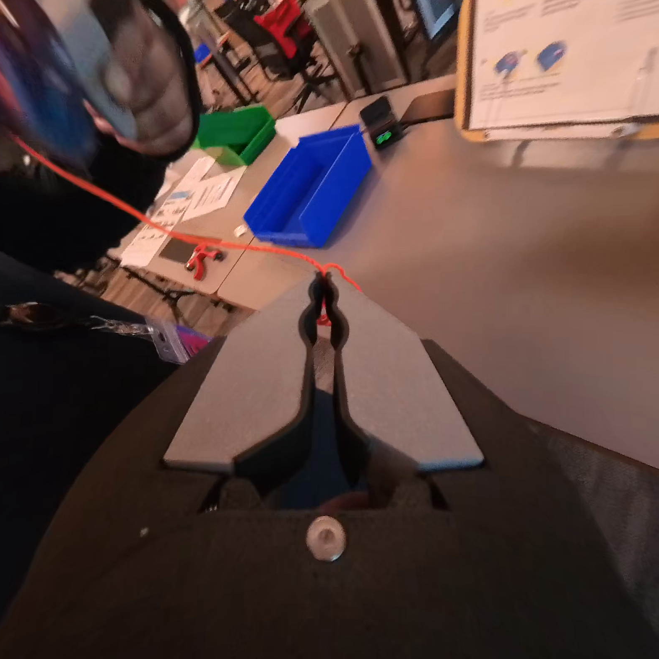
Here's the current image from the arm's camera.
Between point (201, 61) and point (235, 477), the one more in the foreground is point (235, 477).
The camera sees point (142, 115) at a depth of 0.21m.
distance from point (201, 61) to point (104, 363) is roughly 4.77m
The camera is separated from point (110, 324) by 0.26m.
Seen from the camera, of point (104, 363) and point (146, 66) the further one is point (104, 363).
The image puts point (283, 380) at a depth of 0.08m.
